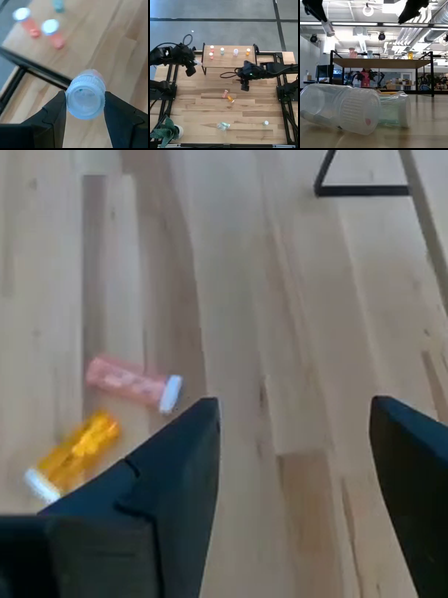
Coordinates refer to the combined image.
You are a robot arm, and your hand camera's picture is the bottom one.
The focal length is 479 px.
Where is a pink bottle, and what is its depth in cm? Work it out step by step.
Location: (131, 381)
Edges: (87, 372), (178, 396)
Apparent size = sqrt((178 - 87)^2 + (396 - 372)^2) = 94 px
Actual size: about 6.8 cm
Depth = focal length * actual size / apparent size = 479 * 6.8 / 94 = 34.7 cm
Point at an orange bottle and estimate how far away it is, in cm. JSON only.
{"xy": [72, 454], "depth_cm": 30.7}
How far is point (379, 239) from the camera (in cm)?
42.6
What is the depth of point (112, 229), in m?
0.384
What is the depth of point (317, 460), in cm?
34.4
